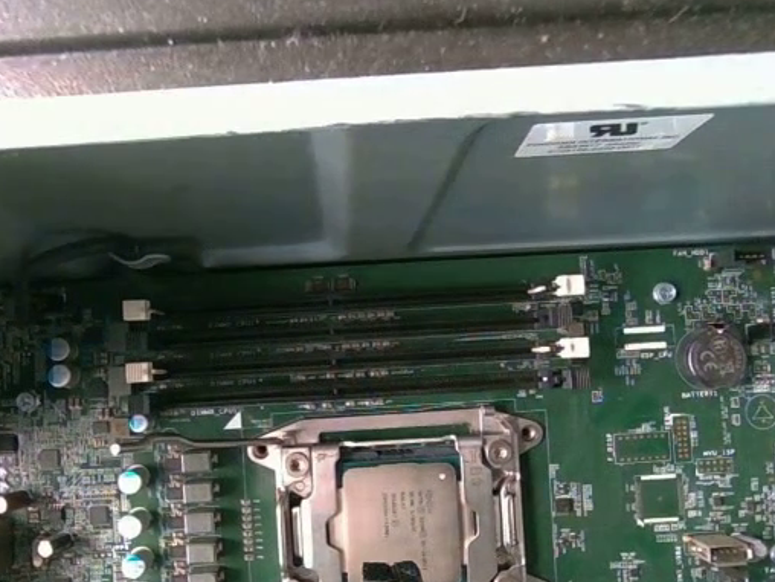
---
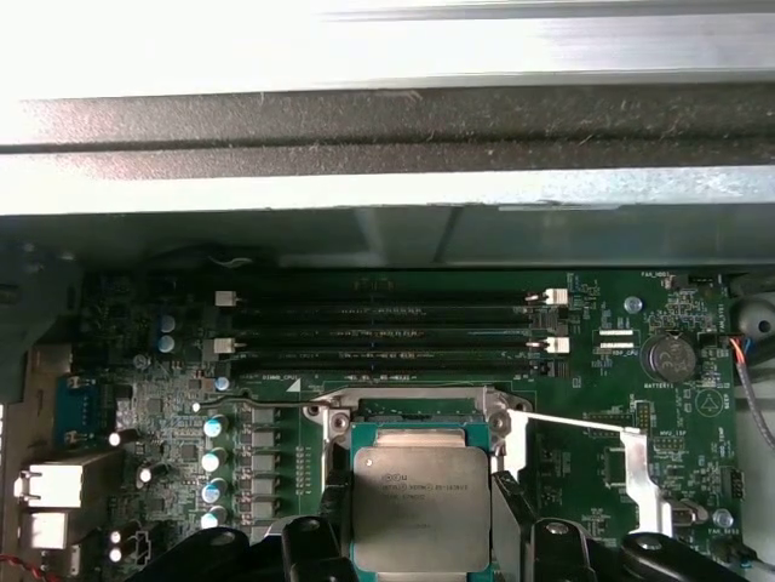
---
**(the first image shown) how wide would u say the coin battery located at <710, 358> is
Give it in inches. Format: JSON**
{"answer_in": 0.9}

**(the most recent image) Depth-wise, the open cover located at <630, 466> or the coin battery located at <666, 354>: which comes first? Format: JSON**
{"answer": "open cover"}

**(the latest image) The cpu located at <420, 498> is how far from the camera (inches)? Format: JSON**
{"answer_in": 5.7}

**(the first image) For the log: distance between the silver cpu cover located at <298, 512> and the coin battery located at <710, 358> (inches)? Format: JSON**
{"answer_in": 6.0}

